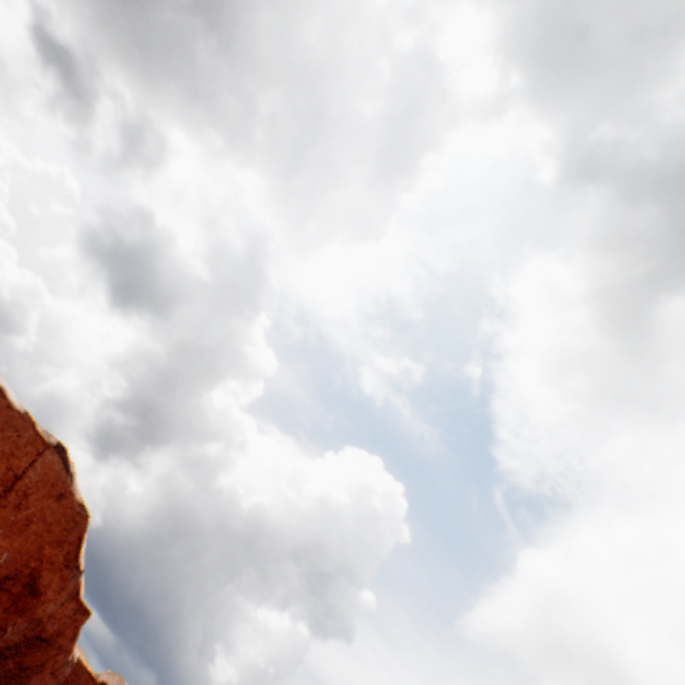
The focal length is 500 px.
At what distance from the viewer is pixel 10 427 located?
14672 mm

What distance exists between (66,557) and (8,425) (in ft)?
26.9

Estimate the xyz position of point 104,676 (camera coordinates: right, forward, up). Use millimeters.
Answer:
(-27854, 53081, -38859)

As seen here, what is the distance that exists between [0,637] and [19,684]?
21.2ft

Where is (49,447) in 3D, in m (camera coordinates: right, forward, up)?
(-10.22, 16.38, -3.71)

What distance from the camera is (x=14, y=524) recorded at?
16.3 metres

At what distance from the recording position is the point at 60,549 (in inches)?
747

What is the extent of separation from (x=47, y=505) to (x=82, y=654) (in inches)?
1358

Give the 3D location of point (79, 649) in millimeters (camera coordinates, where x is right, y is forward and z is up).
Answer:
(-23463, 40535, -27288)

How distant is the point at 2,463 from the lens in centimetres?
1500

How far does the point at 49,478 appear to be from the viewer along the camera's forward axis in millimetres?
16816

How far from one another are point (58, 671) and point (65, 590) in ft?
30.3

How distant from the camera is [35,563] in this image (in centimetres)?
1835

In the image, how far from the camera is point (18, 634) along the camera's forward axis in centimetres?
2029

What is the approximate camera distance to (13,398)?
14.5 meters

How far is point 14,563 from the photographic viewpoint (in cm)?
1733

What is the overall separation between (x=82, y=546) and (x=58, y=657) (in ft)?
32.6
